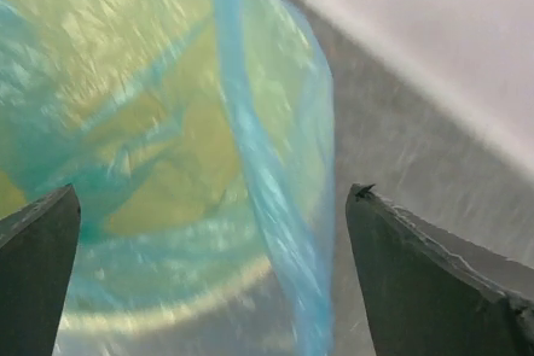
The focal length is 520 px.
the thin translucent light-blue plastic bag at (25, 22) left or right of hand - left
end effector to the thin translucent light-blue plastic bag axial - 0.165 m
